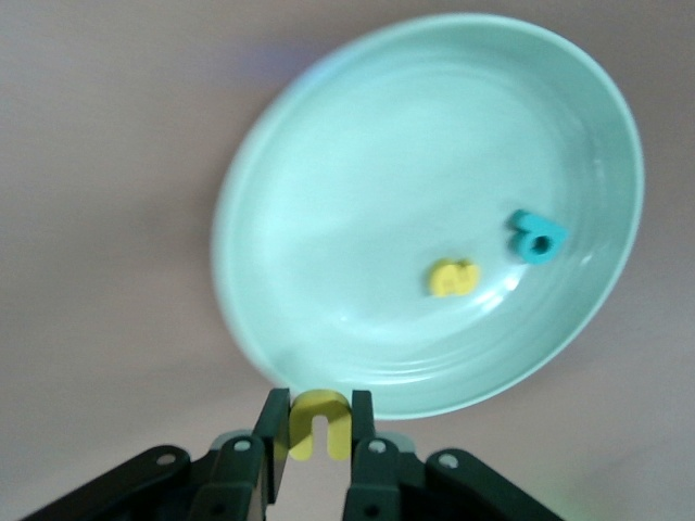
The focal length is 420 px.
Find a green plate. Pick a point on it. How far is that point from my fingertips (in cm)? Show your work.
Where the fingertips would meet: pixel (322, 415), depth ≈ 16.4 cm
Green plate: pixel (381, 185), depth ≈ 19.3 cm
Forward = object depth − fingertip depth = 19.3 − 16.4 = 2.9 cm
Right of the fingertips ≈ 2.5 cm
Down from the fingertips ≈ -9.5 cm
Distance = √(forward² + right² + down²) = √(2.9² + 2.5² + (-9.5)²) = 10.2 cm
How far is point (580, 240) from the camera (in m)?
0.22
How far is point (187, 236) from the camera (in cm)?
19.2
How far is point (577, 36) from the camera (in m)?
0.18
